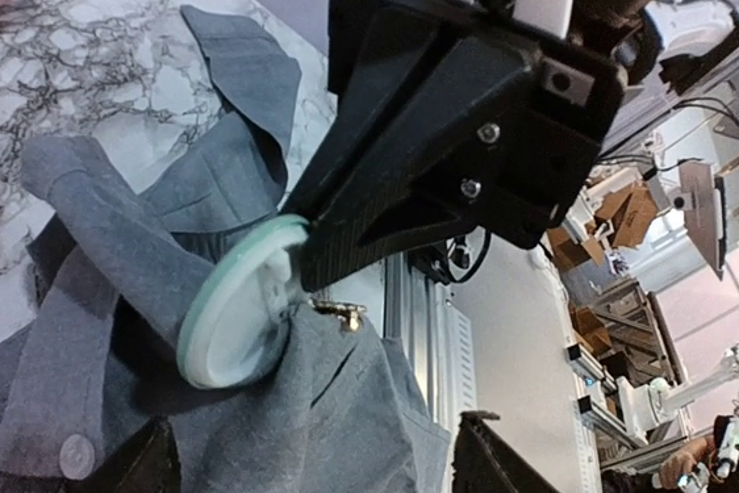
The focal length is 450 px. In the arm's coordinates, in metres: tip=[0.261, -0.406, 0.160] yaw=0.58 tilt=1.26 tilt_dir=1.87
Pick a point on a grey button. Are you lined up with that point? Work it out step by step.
Grey button: pixel (76, 459)
Where the gripper would land if lowered straight down: (116, 474)
Gap right in the image ≈ -0.036 m
Gap up in the image ≈ -0.006 m, after correcting for the viewing angle (in raw pixels, the point is above the landing spot)
Image right, in the arm's axes = (cos(yaw), sin(yaw)) = (cos(0.58), sin(0.58)) = (0.836, 0.548)
Image up, in the arm's axes = (-sin(yaw), cos(yaw)) = (-0.548, 0.836)
Move = gap right × image right + gap up × image up = -0.036 × (0.836, 0.548) + (-0.006) × (-0.548, 0.836) = (-0.027, -0.025) m
Target = tip + move = (0.261, -0.406) + (-0.027, -0.025) = (0.234, -0.431) m
Distance to move = √((-0.027)² + (-0.025)²) = 0.037 m
Lined up (within 0.02 m)? 0.037 ≥ 0.02, so no
